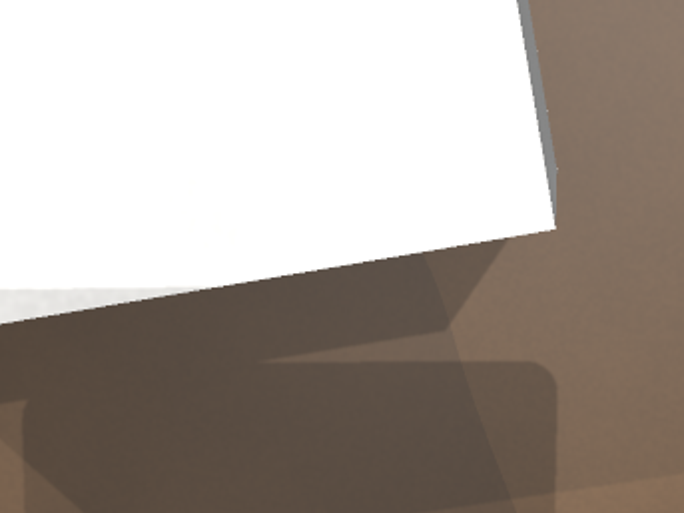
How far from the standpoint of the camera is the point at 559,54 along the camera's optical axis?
0.15 meters

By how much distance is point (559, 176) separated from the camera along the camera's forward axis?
155mm

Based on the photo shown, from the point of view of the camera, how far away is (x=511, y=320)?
6.22 inches

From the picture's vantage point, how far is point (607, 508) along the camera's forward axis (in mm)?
159

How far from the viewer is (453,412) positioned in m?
0.16

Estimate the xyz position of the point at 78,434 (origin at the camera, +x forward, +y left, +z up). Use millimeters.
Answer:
(168, 32, -21)

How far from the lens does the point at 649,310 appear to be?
155 millimetres

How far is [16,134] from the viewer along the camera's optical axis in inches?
3.62

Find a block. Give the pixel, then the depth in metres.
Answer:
(110,26), 0.090 metres

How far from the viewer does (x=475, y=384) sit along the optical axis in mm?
160
